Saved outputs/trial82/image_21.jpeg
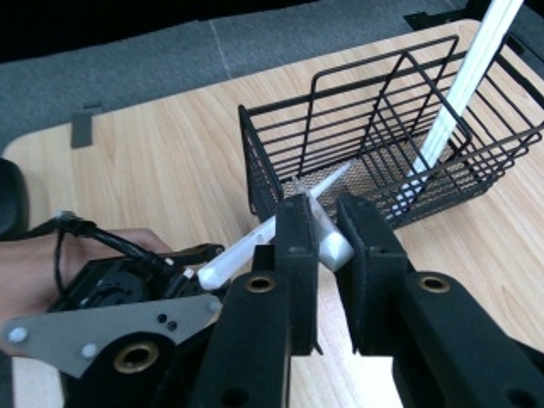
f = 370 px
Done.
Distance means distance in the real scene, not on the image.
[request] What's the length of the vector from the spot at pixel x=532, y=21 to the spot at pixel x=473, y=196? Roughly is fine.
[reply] Approx. 161 centimetres.
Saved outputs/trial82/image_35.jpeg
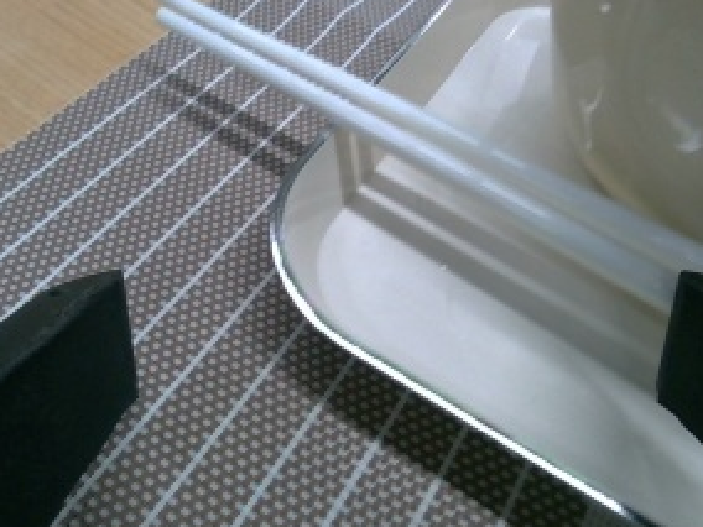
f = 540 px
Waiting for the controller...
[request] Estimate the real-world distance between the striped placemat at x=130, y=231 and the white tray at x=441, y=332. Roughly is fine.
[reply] Approx. 7 centimetres.
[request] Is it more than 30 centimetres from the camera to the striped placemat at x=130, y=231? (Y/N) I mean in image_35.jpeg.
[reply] N.
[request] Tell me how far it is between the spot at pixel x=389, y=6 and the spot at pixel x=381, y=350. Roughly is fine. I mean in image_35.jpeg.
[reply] Approx. 12 centimetres.
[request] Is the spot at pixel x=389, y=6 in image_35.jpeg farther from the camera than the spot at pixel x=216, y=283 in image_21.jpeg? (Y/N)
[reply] Y.
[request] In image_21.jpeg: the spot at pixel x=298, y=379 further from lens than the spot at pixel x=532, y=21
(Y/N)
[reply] N.
